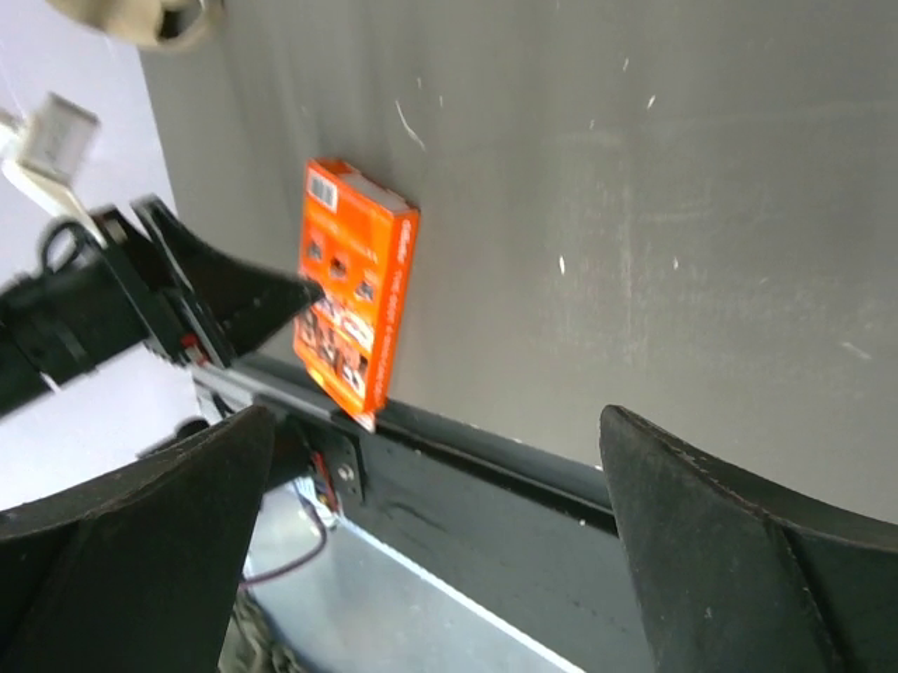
The arm's lateral step to align the jaws with the orange pack is 0.055 meters to the left.
For the fingertips to be even with the orange pack, the arm must advance 0.215 meters.
